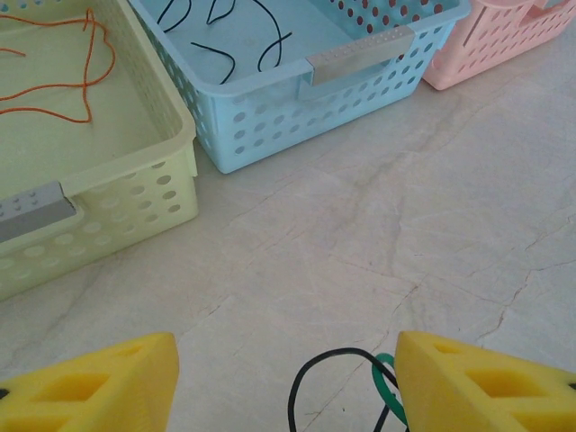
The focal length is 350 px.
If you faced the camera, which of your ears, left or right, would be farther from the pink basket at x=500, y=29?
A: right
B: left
A: right

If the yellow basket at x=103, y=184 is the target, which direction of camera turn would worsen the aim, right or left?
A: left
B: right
B: right

